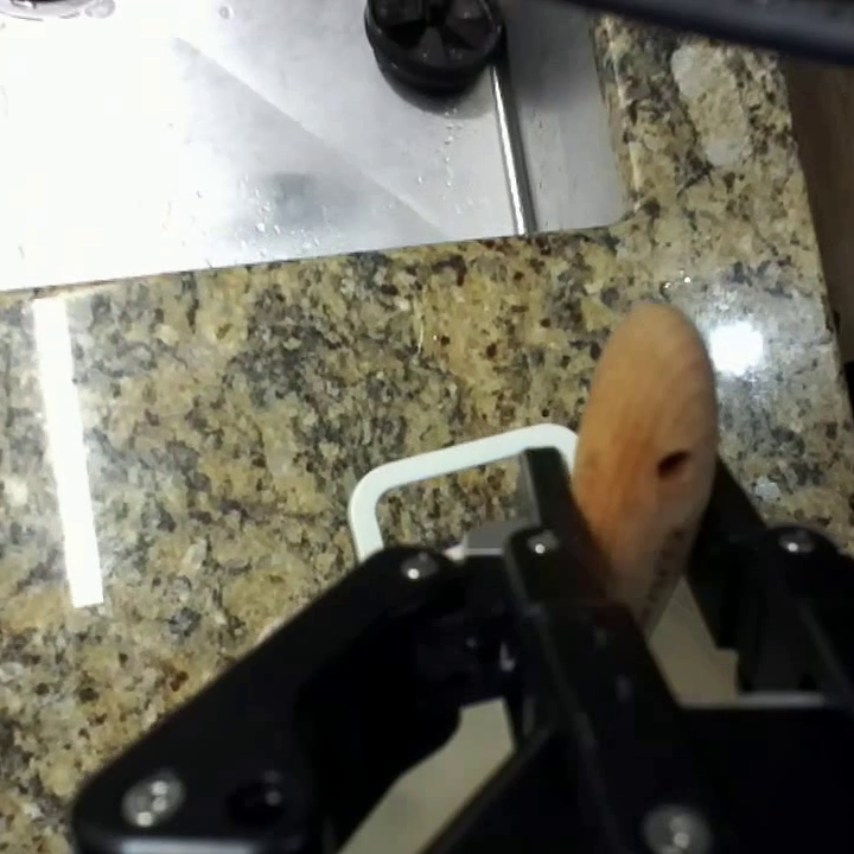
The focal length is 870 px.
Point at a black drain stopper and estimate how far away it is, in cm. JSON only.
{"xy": [434, 37], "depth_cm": 53.4}
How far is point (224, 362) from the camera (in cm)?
36.1
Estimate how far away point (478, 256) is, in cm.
38.8
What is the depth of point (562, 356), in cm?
39.1
